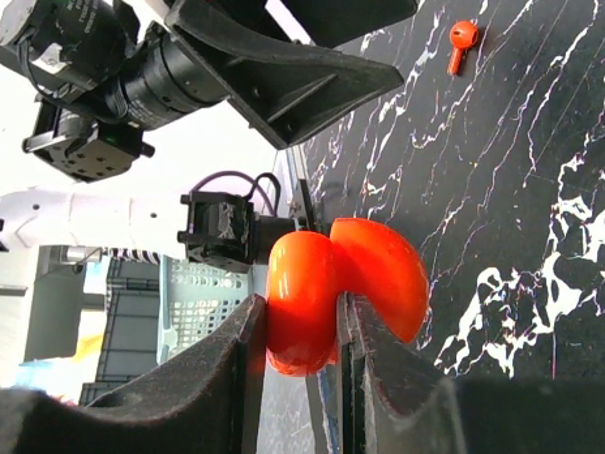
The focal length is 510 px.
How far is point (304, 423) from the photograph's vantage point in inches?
22.38

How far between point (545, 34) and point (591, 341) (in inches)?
5.74

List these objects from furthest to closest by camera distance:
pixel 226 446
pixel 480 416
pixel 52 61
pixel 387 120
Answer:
pixel 387 120
pixel 52 61
pixel 226 446
pixel 480 416

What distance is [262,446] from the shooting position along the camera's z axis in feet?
2.569

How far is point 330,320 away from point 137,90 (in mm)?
268

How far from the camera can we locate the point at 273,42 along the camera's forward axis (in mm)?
273

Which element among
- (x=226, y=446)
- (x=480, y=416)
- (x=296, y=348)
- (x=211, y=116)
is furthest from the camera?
(x=211, y=116)

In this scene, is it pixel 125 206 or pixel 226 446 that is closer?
pixel 226 446

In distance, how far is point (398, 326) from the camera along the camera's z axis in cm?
15.1

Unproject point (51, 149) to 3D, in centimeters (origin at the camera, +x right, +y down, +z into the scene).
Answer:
(-18.7, -5.7, 39.3)

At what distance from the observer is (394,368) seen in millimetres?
85

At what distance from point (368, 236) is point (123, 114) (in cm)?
26.9

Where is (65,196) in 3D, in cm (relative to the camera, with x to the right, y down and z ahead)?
(-25.1, -3.2, 55.9)

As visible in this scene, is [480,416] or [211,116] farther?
[211,116]

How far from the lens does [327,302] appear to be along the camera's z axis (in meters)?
0.138

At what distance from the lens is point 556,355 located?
210mm

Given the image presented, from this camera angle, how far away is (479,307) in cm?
27.0

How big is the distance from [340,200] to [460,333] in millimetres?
264

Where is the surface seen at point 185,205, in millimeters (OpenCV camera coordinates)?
(-130, -24, 583)

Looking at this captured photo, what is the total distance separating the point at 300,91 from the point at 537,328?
0.572ft

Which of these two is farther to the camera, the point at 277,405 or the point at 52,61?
the point at 277,405

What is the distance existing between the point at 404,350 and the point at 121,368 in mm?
2698

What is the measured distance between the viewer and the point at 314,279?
137 millimetres
